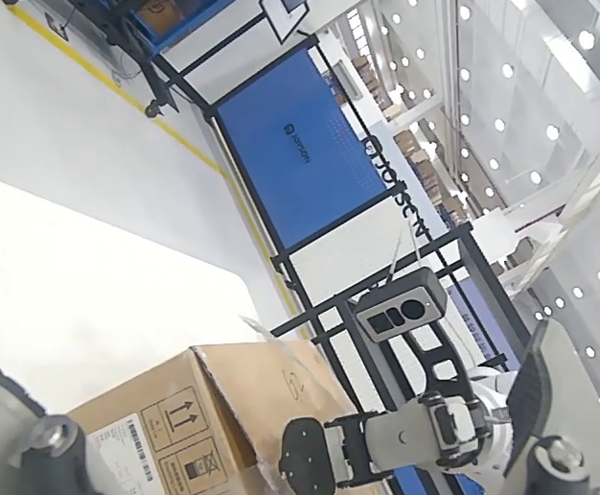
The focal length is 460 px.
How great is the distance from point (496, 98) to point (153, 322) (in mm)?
5982

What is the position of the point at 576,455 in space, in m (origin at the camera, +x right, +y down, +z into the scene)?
(0.050, 0.037, 0.075)

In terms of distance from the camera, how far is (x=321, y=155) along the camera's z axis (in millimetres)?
3646

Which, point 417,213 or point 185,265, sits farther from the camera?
point 417,213

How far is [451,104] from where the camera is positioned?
5.961 meters

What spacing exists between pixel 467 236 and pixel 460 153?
5393 mm

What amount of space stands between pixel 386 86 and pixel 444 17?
97.6cm

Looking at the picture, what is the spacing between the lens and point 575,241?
232.36 inches

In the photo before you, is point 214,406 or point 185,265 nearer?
point 214,406

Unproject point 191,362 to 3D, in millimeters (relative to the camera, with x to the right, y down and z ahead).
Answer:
(-78, 82, 323)

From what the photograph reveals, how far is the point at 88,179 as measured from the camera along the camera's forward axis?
6.208 feet

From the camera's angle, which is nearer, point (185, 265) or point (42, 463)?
point (42, 463)

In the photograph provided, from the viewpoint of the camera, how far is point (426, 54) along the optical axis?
232.51 inches

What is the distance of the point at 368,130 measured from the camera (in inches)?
140.37

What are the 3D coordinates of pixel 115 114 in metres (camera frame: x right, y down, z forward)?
(-0.951, -0.680, 2.468)

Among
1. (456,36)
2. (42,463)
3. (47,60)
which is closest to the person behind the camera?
(42,463)

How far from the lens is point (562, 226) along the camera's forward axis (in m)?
5.482

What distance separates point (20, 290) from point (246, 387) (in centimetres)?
24.0

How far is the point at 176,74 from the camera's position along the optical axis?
11.619 ft

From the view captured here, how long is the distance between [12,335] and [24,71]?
1.898 meters

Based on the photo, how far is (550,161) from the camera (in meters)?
5.471

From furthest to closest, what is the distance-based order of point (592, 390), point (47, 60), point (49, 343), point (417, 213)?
point (417, 213), point (47, 60), point (49, 343), point (592, 390)

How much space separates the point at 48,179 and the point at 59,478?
71.71 inches
